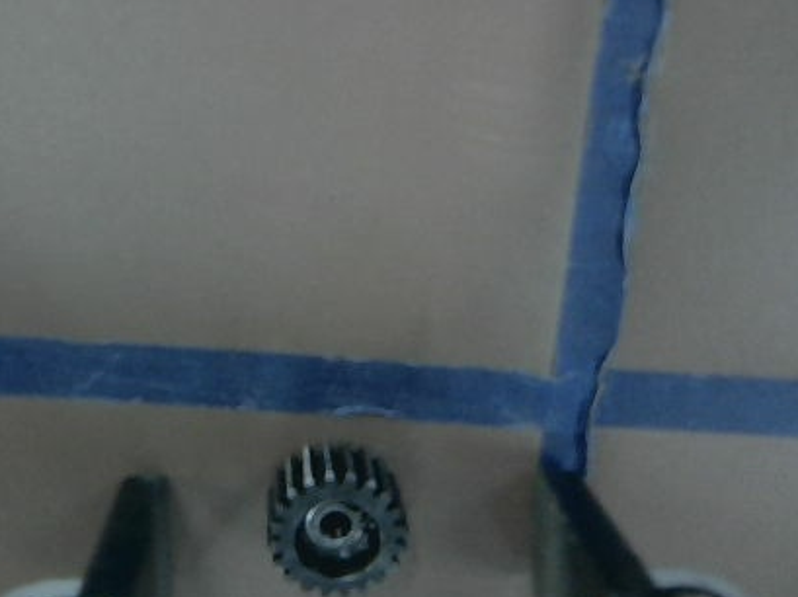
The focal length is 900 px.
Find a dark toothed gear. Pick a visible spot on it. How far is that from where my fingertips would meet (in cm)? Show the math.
Where the fingertips would meet: pixel (350, 515), depth ≈ 16.0 cm
Dark toothed gear: pixel (338, 529), depth ≈ 14.7 cm
Forward = object depth - fingertip depth = 14.7 - 16.0 = -1.3 cm
Right of the fingertips ≈ -0.3 cm
Down from the fingertips ≈ -0.2 cm
Straight-line distance = √(forward² + right² + down²) = √((-1.3)² + (-0.3)² + (-0.2)²) = 1.3 cm
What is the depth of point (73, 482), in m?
0.149
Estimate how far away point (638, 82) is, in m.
0.139
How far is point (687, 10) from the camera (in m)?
0.137
